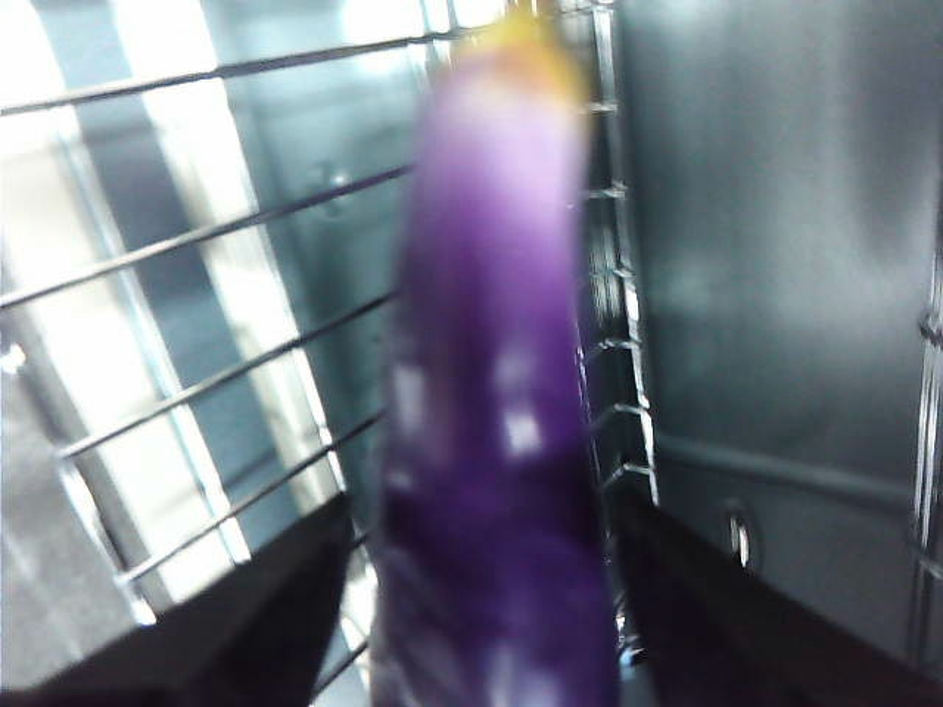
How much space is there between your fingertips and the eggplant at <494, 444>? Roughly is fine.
0.02 m

